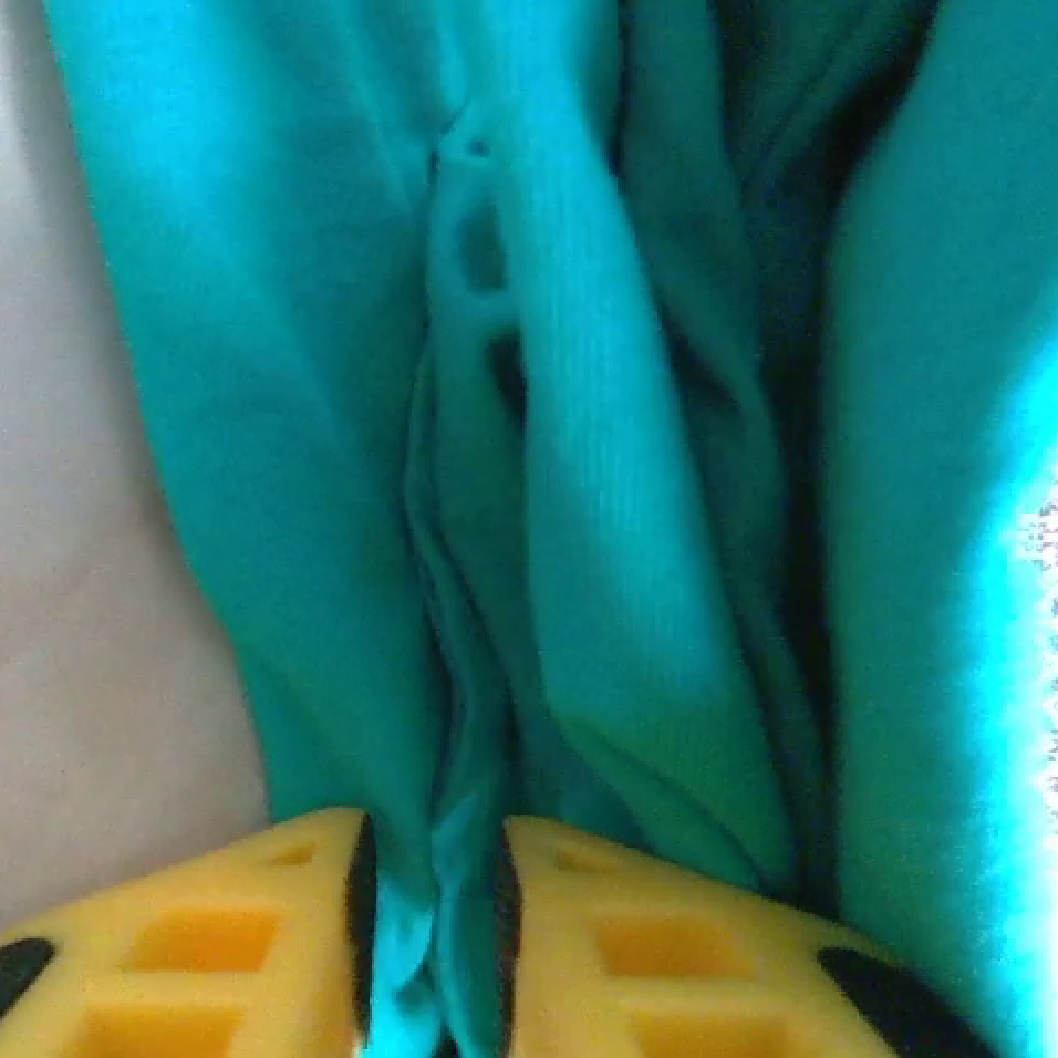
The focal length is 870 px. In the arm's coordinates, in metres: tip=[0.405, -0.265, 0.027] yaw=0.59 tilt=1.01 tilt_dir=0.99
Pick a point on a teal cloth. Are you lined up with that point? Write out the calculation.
Teal cloth: at (620, 366)
Spot straight below the gripper: (433, 856)
Error right in the picture ≈ -0.012 m, ignoring height (the point only appears right of the landing spot because of the viewpoint)
Error up in the picture ≈ 0.050 m
Picture right, in the arm's axes = (cos(yaw), sin(yaw)) = (cos(0.59), sin(0.59)) = (0.831, 0.556)
Picture up, in the arm's axes = (-sin(yaw), cos(yaw)) = (-0.556, 0.831)
Move = error right * picture right + error up * picture up = -0.012 * (0.831, 0.556) + 0.050 * (-0.556, 0.831) = (-0.038, 0.035) m
New position = tip + move = (0.405, -0.265) + (-0.038, 0.035) = (0.367, -0.230) m
Distance to move = sqrt((-0.038)^2 + 0.035^2) = 0.052 m
Lined up (within 0.02 m)? 0.052 >= 0.02, so no
